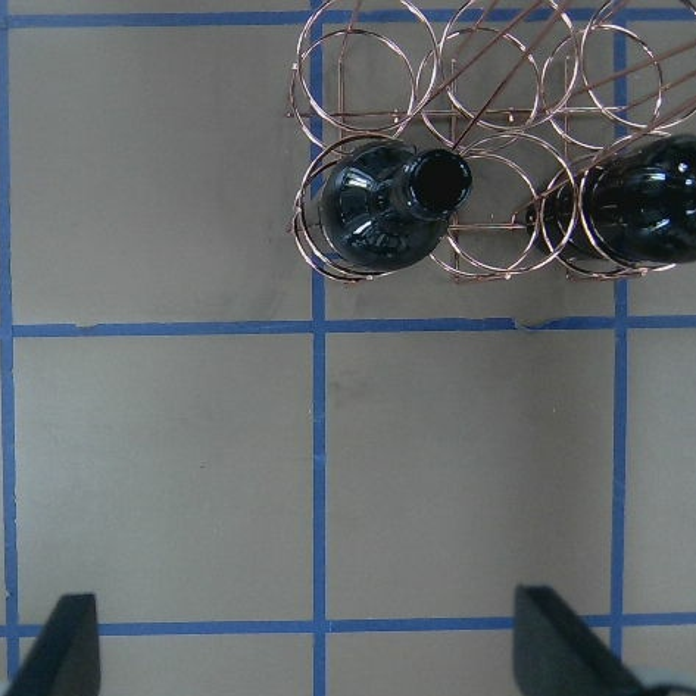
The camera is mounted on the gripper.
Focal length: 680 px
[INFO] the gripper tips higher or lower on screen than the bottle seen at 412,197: lower
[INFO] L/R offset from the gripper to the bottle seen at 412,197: right: 5.4 centimeters
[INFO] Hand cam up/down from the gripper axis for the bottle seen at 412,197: up
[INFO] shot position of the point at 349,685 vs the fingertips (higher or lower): lower
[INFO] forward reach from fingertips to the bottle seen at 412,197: 13.3 centimeters
